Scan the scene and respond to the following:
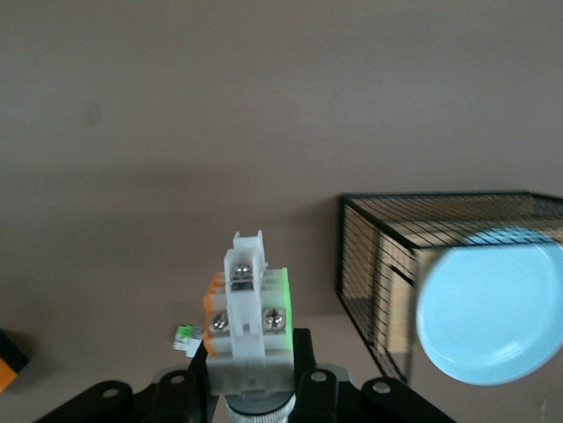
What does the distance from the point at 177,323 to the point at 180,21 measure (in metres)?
0.423

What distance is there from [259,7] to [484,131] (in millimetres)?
362

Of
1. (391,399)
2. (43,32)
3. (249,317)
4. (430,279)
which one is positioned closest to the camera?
(391,399)

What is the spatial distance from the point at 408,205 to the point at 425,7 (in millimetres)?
267

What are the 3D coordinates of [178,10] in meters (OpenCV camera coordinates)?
(-0.131, -0.254, 0.453)

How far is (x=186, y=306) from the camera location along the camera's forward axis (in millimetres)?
542

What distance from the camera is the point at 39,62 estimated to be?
45.2cm

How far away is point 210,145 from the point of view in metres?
0.494

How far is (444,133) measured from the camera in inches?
20.47

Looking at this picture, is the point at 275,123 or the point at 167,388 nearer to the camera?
the point at 167,388

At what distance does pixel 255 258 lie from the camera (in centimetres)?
13.7

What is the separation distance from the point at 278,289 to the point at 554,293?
1.348 ft

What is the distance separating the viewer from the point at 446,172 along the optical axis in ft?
1.748

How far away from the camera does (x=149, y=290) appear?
0.531 meters

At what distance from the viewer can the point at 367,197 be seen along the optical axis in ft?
1.738

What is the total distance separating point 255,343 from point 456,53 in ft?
1.702

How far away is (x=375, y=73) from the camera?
0.492 metres

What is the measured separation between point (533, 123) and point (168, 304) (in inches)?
23.80

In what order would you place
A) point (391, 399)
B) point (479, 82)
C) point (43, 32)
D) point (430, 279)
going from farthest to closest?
point (479, 82), point (43, 32), point (430, 279), point (391, 399)

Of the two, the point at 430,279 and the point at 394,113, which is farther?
the point at 394,113

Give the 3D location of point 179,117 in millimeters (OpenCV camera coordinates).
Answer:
(-137, -125, 482)

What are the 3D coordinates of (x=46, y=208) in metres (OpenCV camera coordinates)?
(-0.323, -0.004, 0.492)

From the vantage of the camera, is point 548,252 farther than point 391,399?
Yes
